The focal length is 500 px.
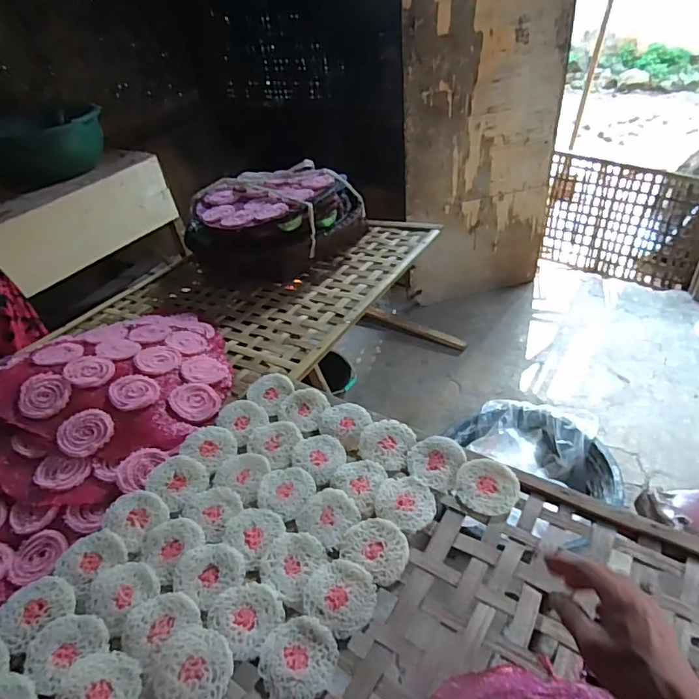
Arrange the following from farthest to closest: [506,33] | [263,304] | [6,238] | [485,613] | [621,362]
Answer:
[621,362]
[506,33]
[6,238]
[263,304]
[485,613]

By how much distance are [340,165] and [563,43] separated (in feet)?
3.828

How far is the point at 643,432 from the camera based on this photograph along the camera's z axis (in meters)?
1.714

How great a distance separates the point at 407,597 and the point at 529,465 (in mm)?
1102

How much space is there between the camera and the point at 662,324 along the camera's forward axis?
2.140 metres

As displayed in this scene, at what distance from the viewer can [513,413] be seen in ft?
5.200

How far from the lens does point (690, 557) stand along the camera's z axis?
0.552 meters

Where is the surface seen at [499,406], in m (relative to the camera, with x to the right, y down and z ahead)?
(0.483, 0.183, 1.597)

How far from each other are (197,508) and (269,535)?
0.105 metres

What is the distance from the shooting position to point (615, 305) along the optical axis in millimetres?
2269

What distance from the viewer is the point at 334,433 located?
718mm

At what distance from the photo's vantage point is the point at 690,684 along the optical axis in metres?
0.354

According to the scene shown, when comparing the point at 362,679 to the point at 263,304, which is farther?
the point at 263,304

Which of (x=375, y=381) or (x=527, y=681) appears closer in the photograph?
(x=527, y=681)

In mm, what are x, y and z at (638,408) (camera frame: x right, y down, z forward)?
(1040, 213, 1791)

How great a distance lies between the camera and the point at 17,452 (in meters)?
0.712

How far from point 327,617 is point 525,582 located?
221 mm

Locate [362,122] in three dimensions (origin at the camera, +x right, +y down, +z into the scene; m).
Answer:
(0.064, -1.145, 2.504)

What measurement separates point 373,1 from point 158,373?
2.131 metres

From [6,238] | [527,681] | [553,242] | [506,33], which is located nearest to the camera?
[527,681]

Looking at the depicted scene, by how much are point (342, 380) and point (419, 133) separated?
0.996 meters

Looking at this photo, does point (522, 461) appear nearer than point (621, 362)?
Yes

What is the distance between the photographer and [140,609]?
0.543 m
